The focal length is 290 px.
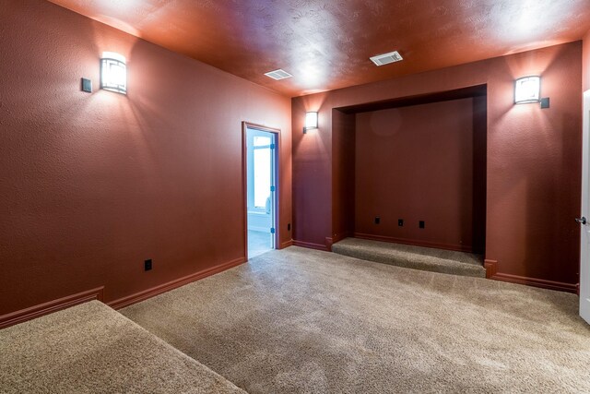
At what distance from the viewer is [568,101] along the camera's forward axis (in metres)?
3.09

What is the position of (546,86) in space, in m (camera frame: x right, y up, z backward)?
(2.78, 1.22, -3.20)

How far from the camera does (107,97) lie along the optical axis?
2674 millimetres

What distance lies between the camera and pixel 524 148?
3.33 metres

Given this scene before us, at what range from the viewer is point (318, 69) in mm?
3766

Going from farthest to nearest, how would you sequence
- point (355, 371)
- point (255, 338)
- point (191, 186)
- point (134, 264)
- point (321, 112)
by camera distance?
point (321, 112) → point (191, 186) → point (134, 264) → point (255, 338) → point (355, 371)

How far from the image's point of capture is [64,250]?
245 centimetres

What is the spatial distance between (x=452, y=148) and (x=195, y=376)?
4.50 metres

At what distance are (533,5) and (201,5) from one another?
2694 mm

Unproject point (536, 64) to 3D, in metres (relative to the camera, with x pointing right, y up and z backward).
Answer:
(2.70, 1.48, -3.23)

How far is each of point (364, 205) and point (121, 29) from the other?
4.24 metres

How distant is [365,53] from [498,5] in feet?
4.15

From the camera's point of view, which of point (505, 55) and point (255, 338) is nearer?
point (255, 338)

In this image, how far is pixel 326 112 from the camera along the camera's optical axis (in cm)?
479

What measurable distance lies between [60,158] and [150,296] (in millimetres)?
1571

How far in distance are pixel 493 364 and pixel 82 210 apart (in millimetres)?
3411

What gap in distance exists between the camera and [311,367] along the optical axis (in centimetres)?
192

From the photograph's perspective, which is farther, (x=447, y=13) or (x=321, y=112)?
(x=321, y=112)

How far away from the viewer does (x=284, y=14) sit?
2480 millimetres

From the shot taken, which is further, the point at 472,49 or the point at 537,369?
the point at 472,49

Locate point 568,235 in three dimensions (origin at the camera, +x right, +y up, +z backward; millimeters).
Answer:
(2992, -424, -3168)

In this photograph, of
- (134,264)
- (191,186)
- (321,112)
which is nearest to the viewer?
(134,264)

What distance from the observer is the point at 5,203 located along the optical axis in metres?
2.14
